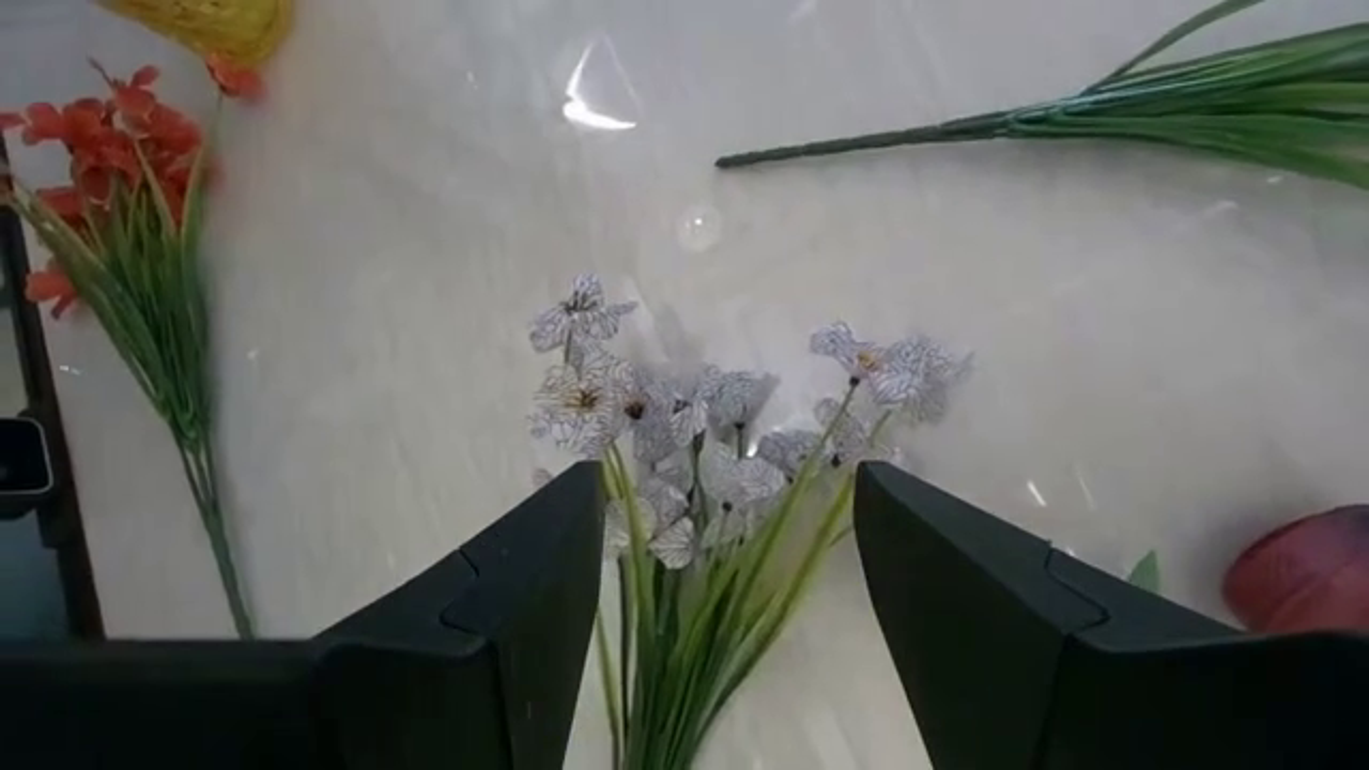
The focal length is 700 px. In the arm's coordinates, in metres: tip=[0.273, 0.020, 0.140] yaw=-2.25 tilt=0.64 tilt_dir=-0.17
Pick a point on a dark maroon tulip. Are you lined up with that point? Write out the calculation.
Dark maroon tulip: pixel (1295, 587)
Spot straight below the gripper: (854, 506)
Gap right in the image ≈ 0.115 m
Gap up in the image ≈ -0.022 m
Image right, in the arm's axes = (cos(yaw), sin(yaw)) = (cos(-2.25), sin(-2.25)) = (-0.628, -0.778)
Image up, in the arm's axes = (-sin(yaw), cos(yaw)) = (0.778, -0.628)
Move = gap right × image right + gap up × image up = 0.115 × (-0.628, -0.778) + (-0.022) × (0.778, -0.628) = (-0.089, -0.076) m
Goal = tip + move = (0.273, 0.020) + (-0.089, -0.076) = (0.184, -0.056) m
Distance to move = √((-0.089)² + (-0.076)²) = 0.117 m
Lined up (within 0.02 m)? 0.117 ≥ 0.02, so no
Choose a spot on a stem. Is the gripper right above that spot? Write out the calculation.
Stem: pixel (967, 129)
Spot straight below the gripper: (854, 506)
Gap right in the image ≈ 0.046 m
Gap up in the image ≈ 0.131 m
Image right, in the arm's axes = (cos(yaw), sin(yaw)) = (cos(-2.25), sin(-2.25)) = (-0.628, -0.778)
Image up, in the arm's axes = (-sin(yaw), cos(yaw)) = (0.778, -0.628)
Move = gap right × image right + gap up × image up = 0.046 × (-0.628, -0.778) + 0.131 × (0.778, -0.628) = (0.073, -0.118) m
Goal = tip + move = (0.273, 0.020) + (0.073, -0.118) = (0.346, -0.098) m
Distance to move = √(0.073² + (-0.118)²) = 0.139 m
Lined up (within 0.02 m)? 0.139 ≥ 0.02, so no
